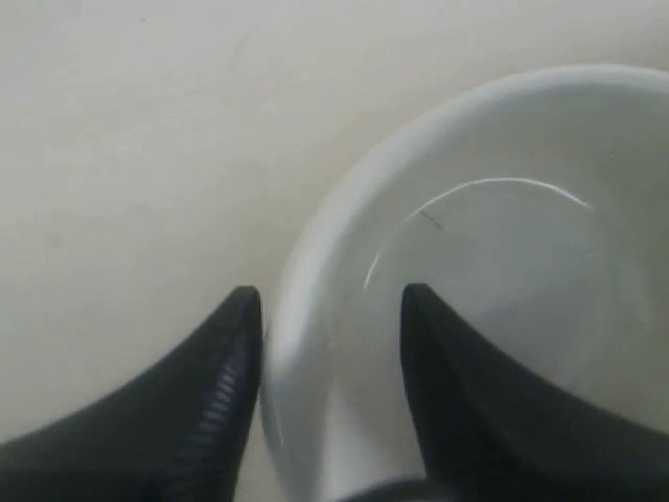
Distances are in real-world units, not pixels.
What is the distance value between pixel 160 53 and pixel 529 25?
107 mm

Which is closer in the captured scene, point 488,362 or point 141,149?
point 488,362

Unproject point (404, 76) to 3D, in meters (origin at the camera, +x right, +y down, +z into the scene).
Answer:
(0.021, -0.044, 0.151)

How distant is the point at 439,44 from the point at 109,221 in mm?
110

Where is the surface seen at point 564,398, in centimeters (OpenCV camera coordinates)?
(3.4, 2.5, 7.7)

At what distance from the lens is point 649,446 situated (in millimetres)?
64

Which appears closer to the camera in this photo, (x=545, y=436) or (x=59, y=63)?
(x=545, y=436)

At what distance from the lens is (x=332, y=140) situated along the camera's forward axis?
152 mm

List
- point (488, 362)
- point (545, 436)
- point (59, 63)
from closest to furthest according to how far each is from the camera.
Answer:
point (545, 436)
point (488, 362)
point (59, 63)

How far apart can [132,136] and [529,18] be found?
0.120 meters

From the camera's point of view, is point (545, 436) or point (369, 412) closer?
point (545, 436)

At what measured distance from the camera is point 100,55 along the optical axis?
14.8 cm

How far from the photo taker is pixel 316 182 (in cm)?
15.3

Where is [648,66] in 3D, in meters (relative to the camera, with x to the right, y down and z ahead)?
(0.092, -0.047, 0.152)

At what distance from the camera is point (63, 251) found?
0.154m

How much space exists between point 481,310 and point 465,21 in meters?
0.086

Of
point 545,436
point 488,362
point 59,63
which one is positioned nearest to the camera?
point 545,436

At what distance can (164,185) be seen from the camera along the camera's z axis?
0.500 ft

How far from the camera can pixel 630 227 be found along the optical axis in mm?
158

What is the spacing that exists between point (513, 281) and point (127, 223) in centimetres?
11.8

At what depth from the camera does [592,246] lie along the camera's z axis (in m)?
0.159

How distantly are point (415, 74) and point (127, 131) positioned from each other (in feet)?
0.281

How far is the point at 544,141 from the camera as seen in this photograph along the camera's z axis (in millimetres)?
149
